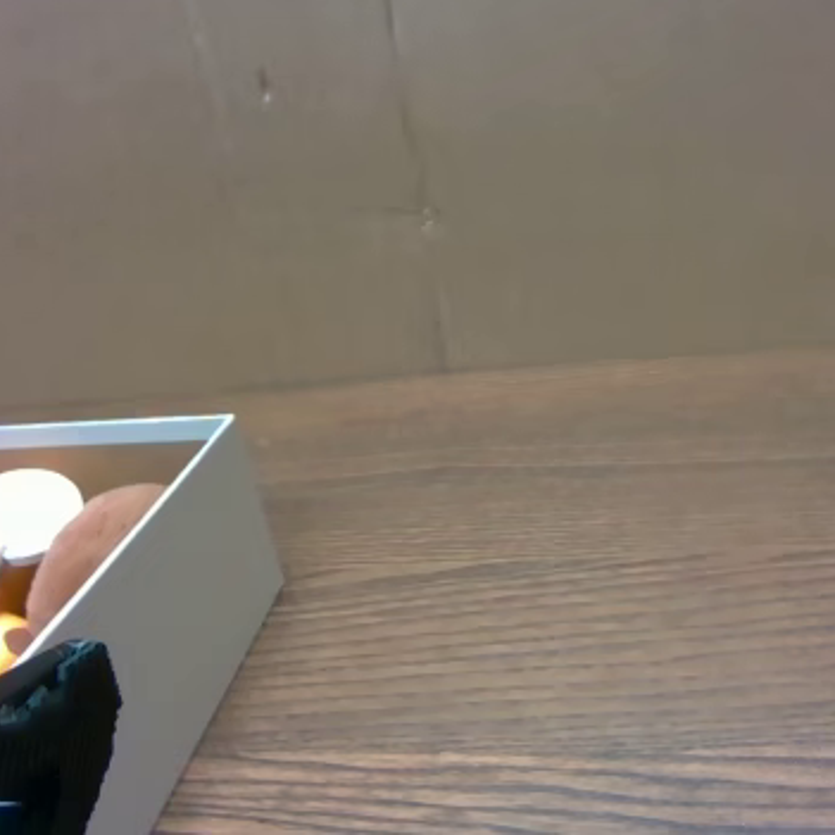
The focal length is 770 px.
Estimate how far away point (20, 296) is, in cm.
64.8
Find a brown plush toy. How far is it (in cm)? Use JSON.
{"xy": [115, 510], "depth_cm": 33.2}
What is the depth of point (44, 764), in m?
0.08
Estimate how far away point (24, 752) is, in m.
0.08
